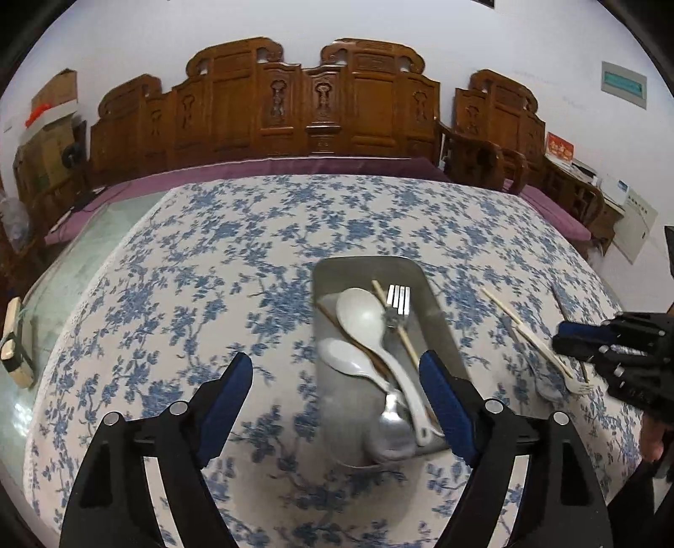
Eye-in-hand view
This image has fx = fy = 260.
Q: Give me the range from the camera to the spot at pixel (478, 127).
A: The camera is separated from the spot at pixel (478, 127) by 107.5 centimeters.
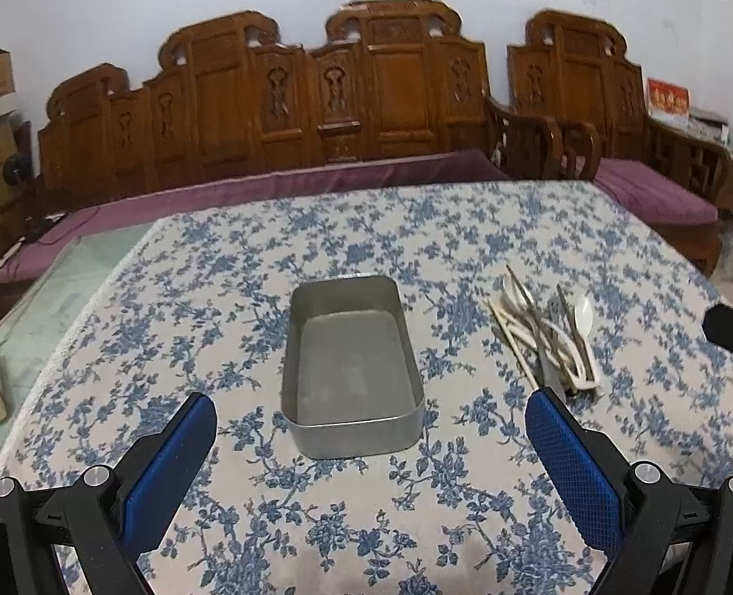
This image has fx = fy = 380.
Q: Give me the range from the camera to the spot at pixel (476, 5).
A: The camera is separated from the spot at pixel (476, 5) by 114.3 centimeters.
